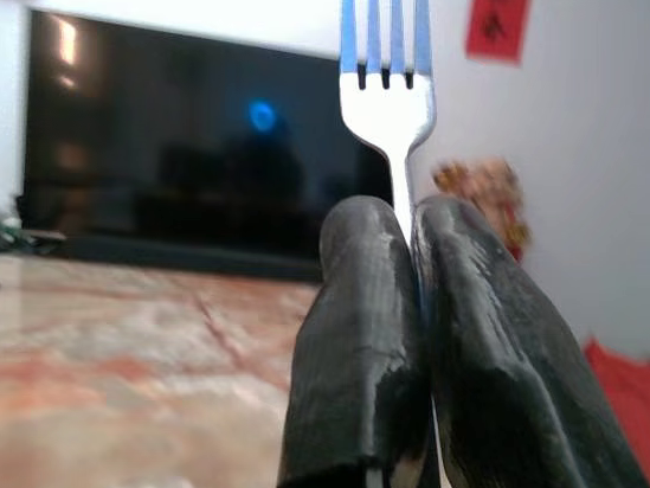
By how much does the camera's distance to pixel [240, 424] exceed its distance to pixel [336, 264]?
About 35.4 cm
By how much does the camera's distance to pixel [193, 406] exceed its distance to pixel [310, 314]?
About 37.8 cm
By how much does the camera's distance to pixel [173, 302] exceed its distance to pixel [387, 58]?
About 59.9 cm
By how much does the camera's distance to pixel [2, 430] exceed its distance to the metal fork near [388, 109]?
About 27.1 cm
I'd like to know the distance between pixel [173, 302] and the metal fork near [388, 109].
About 66.3 cm
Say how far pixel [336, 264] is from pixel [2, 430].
About 42.8 cm
